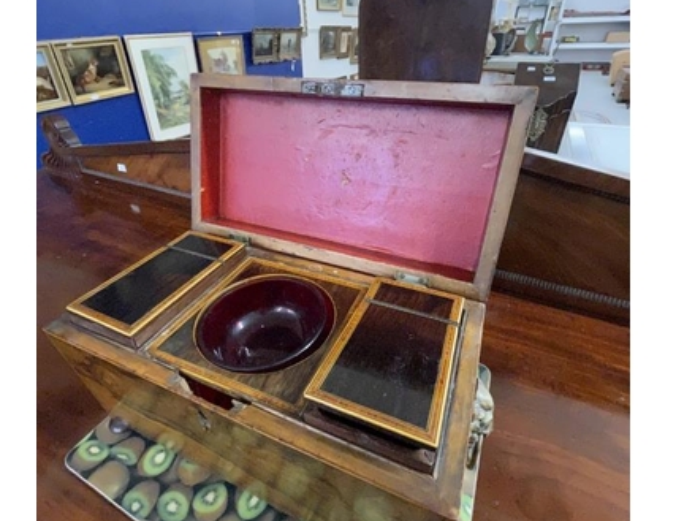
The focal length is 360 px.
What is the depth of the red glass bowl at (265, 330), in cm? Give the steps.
Endpoints: (194, 339), (334, 308)
Physical size ~ 22.5 cm
Size in pixels = sqrt((334 - 194)**2 + (339 - 308)**2) = 143 px
Depth = focal length * physical size / size in pixels = 360 * 22.5 / 143 = 56.6 cm
